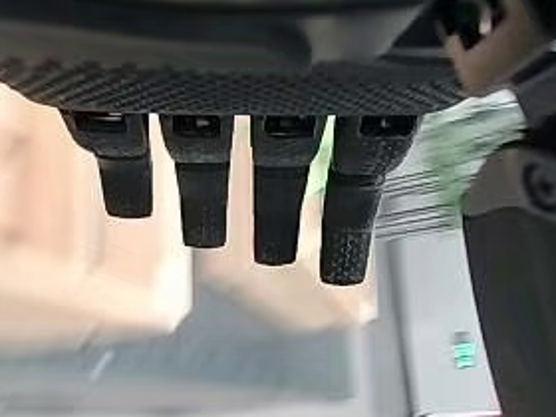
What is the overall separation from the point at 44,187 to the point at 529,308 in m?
0.380

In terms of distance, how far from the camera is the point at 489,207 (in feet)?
0.255

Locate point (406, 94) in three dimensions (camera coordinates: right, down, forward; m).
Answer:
(0.016, -0.014, 0.080)

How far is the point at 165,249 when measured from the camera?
359 millimetres

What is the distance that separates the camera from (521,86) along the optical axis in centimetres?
6.8

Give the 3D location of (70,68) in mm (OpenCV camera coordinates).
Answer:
(-25, -17, 73)

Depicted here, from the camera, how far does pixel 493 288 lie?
8.2cm

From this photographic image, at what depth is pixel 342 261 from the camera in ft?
0.518

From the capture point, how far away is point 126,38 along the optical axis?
62mm

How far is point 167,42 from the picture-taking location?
0.206 ft

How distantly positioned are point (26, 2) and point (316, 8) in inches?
1.07

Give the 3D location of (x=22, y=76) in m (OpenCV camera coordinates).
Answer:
(-0.031, -0.016, 0.074)

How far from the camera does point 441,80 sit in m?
0.076

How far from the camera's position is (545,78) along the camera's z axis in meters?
0.065
